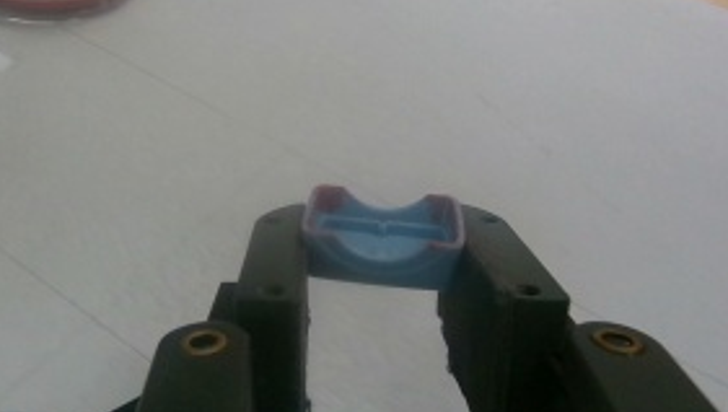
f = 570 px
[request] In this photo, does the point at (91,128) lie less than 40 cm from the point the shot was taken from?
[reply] Yes
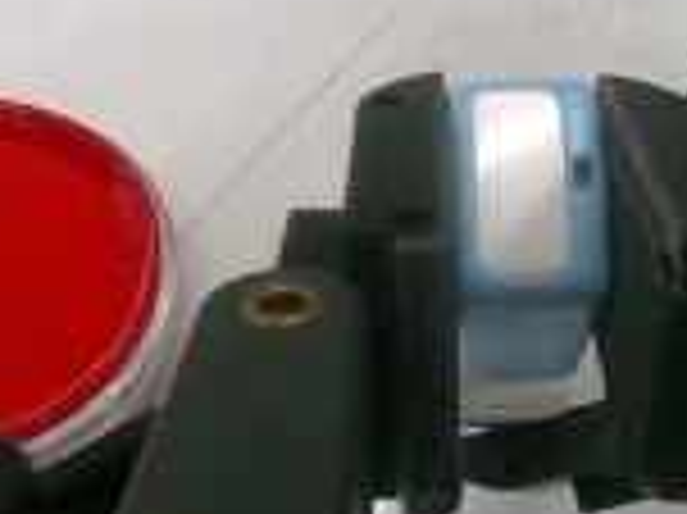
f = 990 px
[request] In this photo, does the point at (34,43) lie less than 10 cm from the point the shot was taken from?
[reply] No
